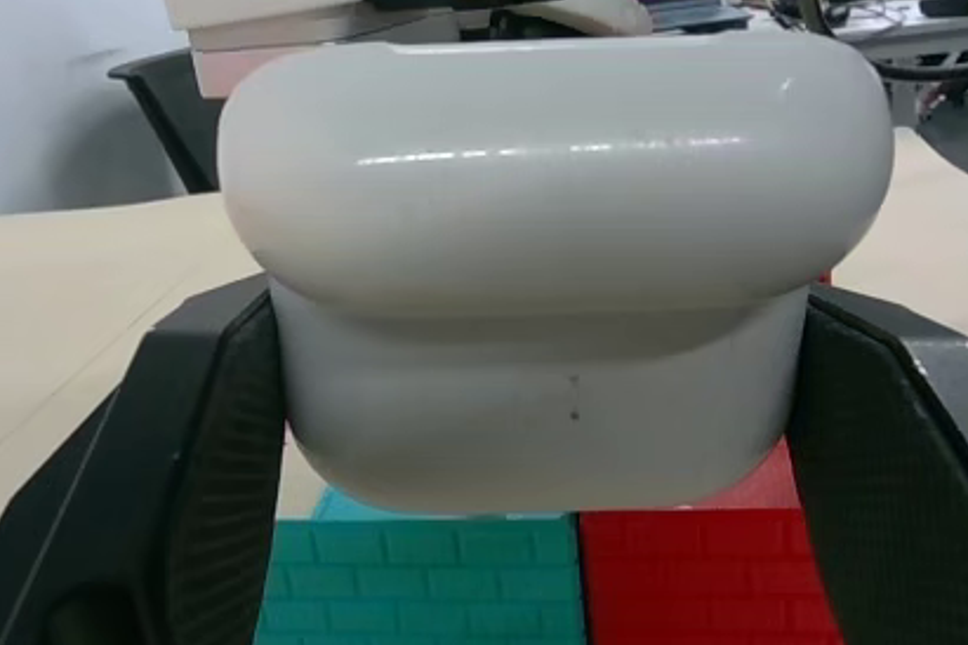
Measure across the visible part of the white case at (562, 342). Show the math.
Actual size ≈ 4.3 cm
Edge pixels: (551, 42), (569, 510)
Size in pixels = √((569 − 551)² + (510 − 42)²) = 468 px
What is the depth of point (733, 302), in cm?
7.8
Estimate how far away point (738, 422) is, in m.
0.085
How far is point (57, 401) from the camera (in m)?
0.387
